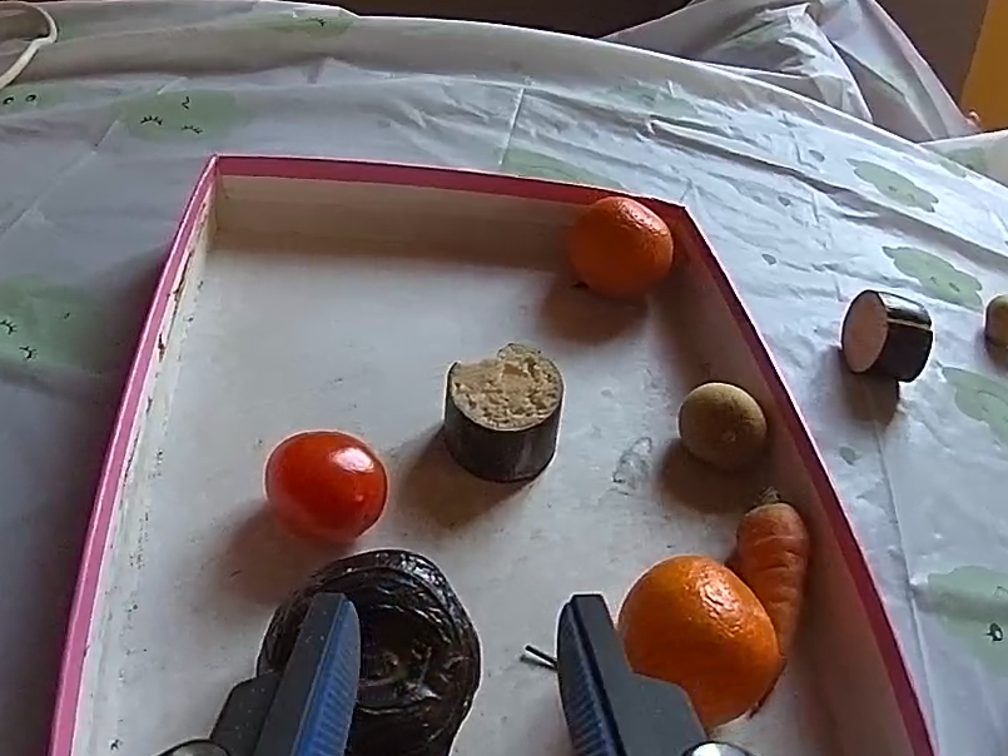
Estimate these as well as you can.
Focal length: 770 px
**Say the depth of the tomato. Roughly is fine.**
That's 0.18 m.

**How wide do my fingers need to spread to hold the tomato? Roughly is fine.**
Roughly 0.03 m.

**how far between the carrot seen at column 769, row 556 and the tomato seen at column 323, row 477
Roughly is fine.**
Best guess: 0.12 m.

